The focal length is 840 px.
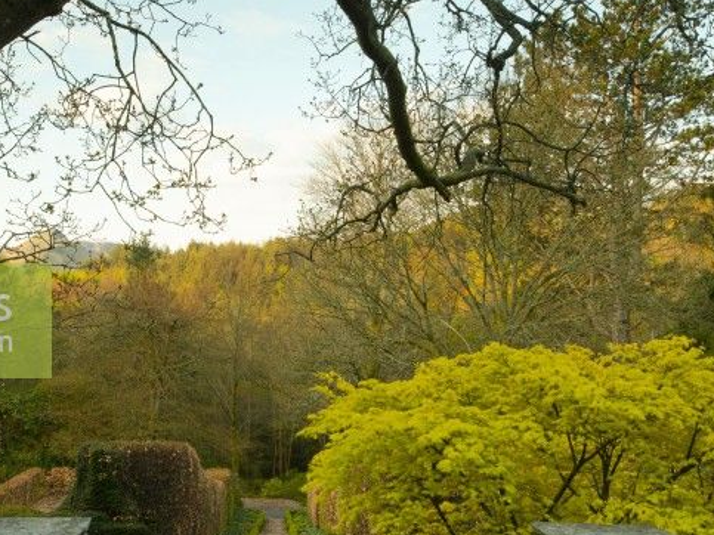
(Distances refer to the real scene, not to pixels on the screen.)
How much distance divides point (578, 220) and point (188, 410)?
510 inches

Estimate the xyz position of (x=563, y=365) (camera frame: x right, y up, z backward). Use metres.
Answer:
(1.34, -0.64, -5.66)

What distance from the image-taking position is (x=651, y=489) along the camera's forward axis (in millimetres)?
5779

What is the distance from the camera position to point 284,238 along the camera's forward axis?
16.8m

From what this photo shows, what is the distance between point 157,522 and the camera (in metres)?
12.6

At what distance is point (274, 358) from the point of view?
25.8 meters

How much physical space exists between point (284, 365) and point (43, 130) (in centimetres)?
2042

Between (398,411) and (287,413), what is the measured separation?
19.8 m

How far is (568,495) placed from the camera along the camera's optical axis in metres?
6.04

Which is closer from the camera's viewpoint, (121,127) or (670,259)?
(121,127)

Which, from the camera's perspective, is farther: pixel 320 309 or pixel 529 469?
pixel 320 309

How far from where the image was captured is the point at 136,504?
12.5 meters

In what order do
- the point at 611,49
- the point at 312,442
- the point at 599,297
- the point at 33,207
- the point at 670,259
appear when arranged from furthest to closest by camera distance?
the point at 312,442 > the point at 670,259 > the point at 599,297 > the point at 611,49 > the point at 33,207

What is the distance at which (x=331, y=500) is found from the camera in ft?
52.4

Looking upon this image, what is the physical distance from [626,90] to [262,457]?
2519cm

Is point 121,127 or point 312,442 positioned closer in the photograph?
point 121,127

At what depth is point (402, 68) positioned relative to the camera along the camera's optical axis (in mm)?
6500

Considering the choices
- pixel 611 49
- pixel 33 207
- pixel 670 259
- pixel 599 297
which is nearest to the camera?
pixel 33 207

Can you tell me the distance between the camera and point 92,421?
64.0 feet

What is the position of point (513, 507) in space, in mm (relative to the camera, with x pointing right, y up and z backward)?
(1043, -1610, -5852)

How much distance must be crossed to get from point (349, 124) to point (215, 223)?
331 inches

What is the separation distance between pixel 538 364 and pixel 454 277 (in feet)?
30.7

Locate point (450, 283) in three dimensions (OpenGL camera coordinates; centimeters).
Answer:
(151, -25, -1401)
